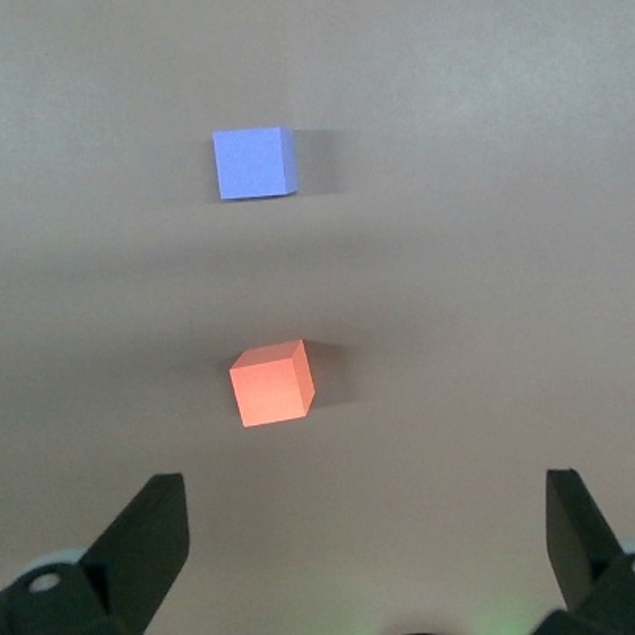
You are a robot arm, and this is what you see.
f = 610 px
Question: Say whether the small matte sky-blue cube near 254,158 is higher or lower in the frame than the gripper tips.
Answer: The small matte sky-blue cube near 254,158 is higher in the frame.

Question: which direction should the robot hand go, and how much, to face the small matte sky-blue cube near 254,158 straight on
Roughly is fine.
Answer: Correction is 5 in left and 4 in up.

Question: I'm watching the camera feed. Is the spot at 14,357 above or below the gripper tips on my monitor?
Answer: The spot at 14,357 appears above the gripper tips in the 2D image.

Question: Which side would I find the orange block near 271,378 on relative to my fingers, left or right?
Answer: Looks like left.

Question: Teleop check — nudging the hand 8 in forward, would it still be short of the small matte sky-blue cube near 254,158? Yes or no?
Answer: yes

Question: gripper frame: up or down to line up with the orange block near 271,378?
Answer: The gripper should go down.

